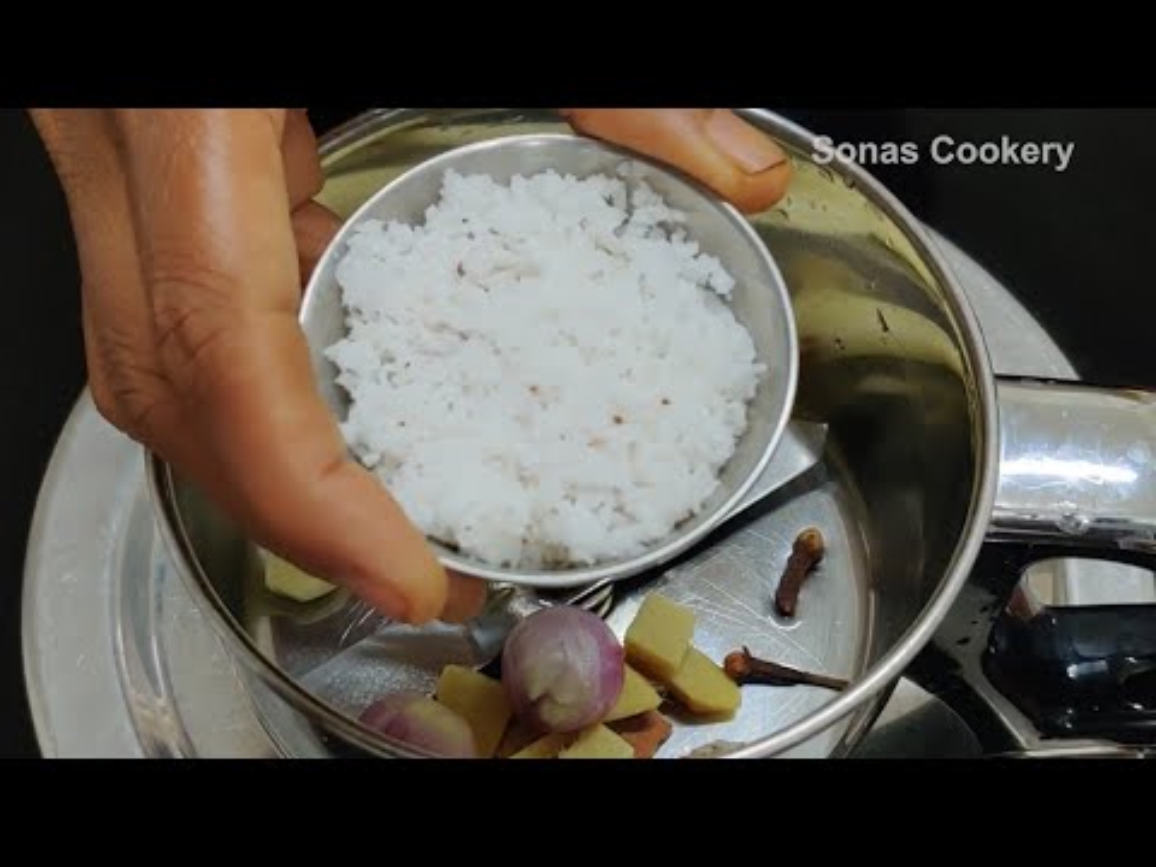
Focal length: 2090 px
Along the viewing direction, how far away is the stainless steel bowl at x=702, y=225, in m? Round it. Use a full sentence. The z-distance from the camera to the stainless steel bowl at x=702, y=225 is 0.34 metres.
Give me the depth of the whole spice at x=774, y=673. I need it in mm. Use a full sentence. The range from the camera to the whole spice at x=774, y=673 is 346 millimetres.
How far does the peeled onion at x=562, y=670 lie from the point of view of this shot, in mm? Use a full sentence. From the lens, the peeled onion at x=562, y=670 is about 315 millimetres away.
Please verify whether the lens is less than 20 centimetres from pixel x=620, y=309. no
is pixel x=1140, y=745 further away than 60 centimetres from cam no
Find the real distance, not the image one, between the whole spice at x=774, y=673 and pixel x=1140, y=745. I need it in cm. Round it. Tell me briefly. Straight-line distance, the whole spice at x=774, y=673 to pixel x=1140, y=745: 6 centimetres.
